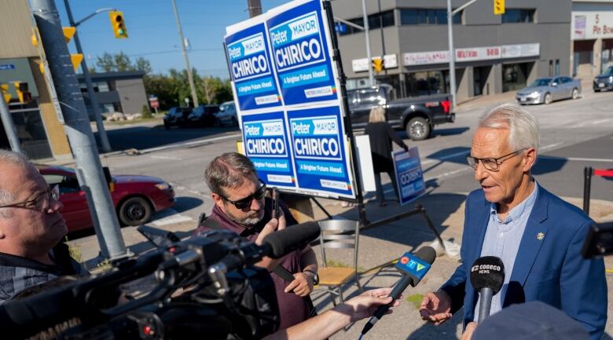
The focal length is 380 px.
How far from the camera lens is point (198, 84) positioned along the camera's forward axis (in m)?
58.2

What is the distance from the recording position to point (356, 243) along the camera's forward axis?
391 centimetres

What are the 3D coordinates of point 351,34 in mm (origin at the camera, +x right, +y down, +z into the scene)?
(3544, -10601, 29703)

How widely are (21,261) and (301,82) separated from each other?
3.54 metres

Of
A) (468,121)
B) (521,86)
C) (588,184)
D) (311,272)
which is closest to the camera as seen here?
(311,272)

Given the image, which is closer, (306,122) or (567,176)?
(306,122)

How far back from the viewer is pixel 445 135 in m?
14.6

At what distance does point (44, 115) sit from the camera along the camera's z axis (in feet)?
57.8

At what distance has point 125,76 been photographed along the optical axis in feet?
186

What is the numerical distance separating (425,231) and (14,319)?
5418mm

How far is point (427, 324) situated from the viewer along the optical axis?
3461mm

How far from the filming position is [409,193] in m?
6.18

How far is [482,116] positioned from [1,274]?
88.4 inches

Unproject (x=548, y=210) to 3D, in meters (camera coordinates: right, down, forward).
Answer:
(1.06, 0.18, 1.66)

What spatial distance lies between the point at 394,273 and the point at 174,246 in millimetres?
3991

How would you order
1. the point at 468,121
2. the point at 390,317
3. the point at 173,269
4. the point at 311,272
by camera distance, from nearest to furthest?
the point at 173,269 → the point at 311,272 → the point at 390,317 → the point at 468,121

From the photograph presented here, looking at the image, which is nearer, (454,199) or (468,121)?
(454,199)

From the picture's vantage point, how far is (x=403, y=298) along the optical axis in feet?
12.8

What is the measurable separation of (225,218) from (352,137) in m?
2.37

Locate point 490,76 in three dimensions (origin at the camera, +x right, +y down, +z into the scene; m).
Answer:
(15.26, -7.77, 31.48)

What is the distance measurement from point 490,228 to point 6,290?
2.09 m

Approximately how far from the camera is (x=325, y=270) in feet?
12.6

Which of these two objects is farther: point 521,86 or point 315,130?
point 521,86
